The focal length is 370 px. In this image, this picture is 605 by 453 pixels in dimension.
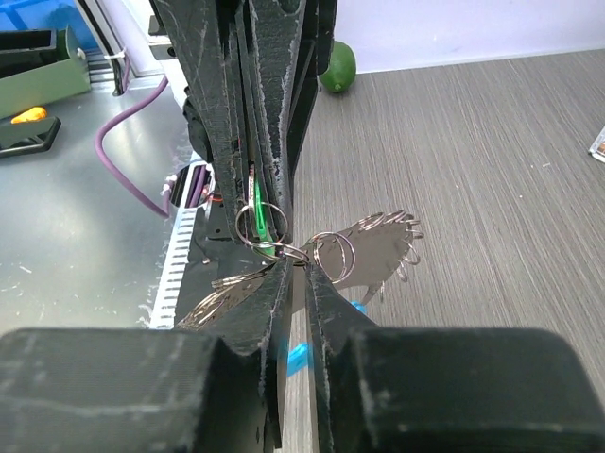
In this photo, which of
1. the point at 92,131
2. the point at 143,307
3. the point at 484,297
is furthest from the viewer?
the point at 92,131

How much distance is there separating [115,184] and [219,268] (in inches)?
9.11

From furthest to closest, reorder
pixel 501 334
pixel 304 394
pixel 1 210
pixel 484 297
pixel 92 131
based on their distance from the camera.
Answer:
pixel 92 131, pixel 1 210, pixel 484 297, pixel 304 394, pixel 501 334

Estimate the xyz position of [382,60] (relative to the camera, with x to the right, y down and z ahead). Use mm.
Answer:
(141, -296, 660)

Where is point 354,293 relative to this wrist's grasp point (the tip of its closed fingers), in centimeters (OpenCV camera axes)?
(5.6, 5.2, 23.3)

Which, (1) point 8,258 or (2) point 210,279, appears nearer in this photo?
(2) point 210,279

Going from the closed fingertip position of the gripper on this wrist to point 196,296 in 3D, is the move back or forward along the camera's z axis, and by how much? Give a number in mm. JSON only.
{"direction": "forward", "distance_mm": 255}

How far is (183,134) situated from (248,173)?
1.648 ft

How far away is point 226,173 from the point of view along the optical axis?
4.87 inches

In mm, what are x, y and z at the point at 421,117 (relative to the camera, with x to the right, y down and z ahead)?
(172, -160, 543)

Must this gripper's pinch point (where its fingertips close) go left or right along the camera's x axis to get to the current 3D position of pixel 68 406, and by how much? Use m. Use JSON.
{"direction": "left", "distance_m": 0.017}

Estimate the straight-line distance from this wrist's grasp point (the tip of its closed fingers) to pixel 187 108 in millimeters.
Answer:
295

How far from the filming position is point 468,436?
2.9 cm

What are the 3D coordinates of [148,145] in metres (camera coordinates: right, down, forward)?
(-0.241, -0.125, 0.574)

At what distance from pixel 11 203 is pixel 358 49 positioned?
0.609 metres

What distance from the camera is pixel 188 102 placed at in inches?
14.83

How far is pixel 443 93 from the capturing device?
56.9 cm

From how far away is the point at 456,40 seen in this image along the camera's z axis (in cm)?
65.0

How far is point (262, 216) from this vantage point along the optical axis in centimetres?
12.6

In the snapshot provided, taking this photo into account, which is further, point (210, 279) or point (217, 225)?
point (217, 225)

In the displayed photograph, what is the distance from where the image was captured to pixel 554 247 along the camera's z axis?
0.395m

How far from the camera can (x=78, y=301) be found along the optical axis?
0.420 metres

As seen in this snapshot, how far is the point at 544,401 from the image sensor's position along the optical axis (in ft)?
0.101

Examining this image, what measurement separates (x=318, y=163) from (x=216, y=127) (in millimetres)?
399

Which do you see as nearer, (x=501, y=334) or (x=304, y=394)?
(x=501, y=334)

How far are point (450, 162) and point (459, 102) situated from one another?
13.1 cm
